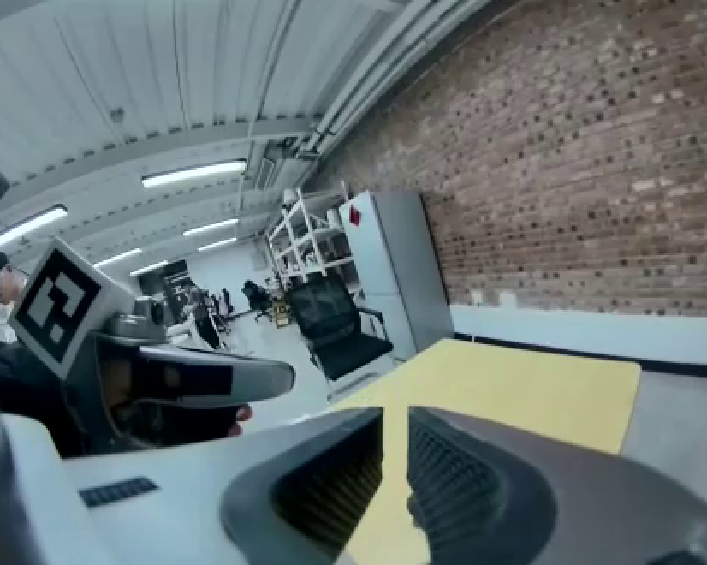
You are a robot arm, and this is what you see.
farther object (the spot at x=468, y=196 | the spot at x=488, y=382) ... The spot at x=468, y=196
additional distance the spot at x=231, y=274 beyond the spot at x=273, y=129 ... 266 cm
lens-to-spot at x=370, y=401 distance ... 62 cm
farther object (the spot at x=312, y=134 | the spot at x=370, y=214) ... The spot at x=312, y=134
